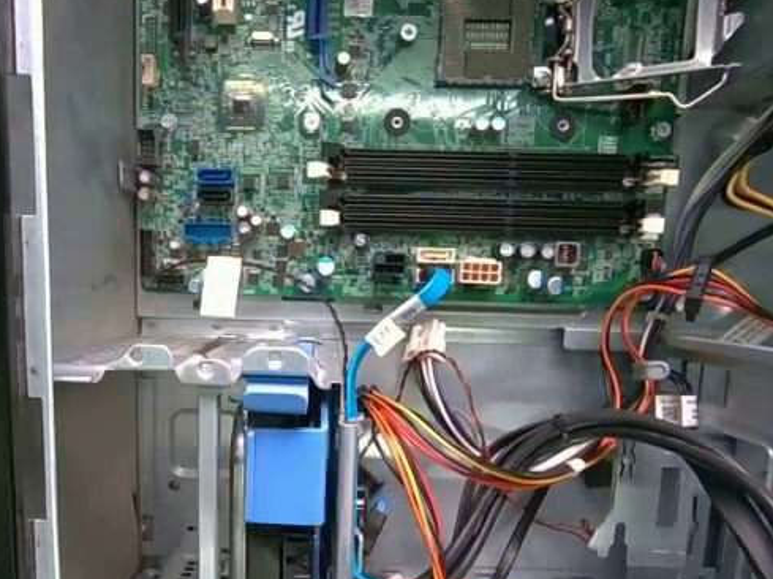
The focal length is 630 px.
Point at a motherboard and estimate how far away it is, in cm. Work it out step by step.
Pixel: (354, 141)
Endpoints: (138, 147), (671, 147)
Size in the image = 671 - 138 = 533 px
Real size ~ 24.2 cm
Distance = focal length * real size / size in the image = 630 * 24.2 / 533 = 28.6 cm
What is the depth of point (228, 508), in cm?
17.7
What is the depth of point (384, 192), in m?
0.28
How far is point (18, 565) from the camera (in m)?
0.16
